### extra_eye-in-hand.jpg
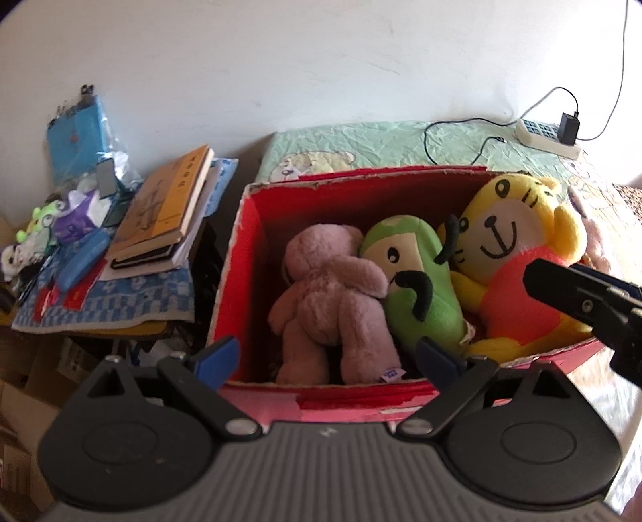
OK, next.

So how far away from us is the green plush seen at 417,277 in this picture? 184 mm
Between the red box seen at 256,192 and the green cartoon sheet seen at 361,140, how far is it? 364 mm
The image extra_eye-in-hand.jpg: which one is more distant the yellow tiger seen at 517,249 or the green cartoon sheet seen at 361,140 the green cartoon sheet
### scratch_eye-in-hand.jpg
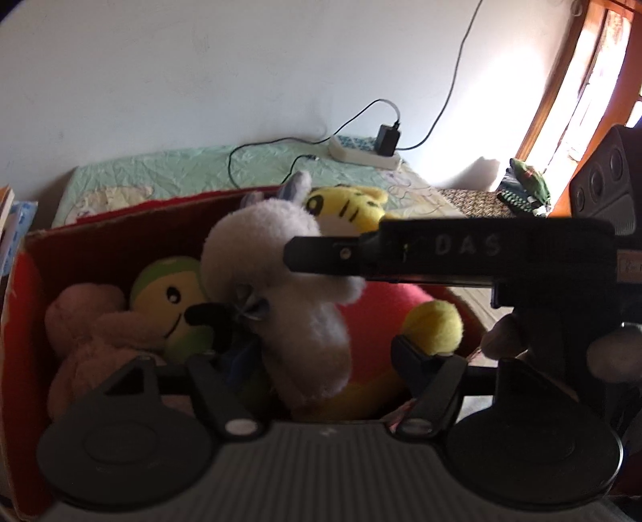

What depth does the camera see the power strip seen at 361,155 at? 624 mm
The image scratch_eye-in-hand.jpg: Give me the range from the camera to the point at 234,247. 145 mm
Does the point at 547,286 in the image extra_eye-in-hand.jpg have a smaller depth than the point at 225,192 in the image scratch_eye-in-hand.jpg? yes
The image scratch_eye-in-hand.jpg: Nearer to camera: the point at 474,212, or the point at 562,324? the point at 562,324
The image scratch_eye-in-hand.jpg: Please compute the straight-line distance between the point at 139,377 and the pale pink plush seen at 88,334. 90 mm
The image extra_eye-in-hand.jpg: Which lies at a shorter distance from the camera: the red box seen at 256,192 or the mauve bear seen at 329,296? the mauve bear
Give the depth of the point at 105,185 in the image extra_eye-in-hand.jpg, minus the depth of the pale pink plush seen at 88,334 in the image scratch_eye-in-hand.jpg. 375 mm
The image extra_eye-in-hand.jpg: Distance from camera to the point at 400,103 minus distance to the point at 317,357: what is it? 364 mm
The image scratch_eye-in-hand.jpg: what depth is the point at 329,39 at 502 mm
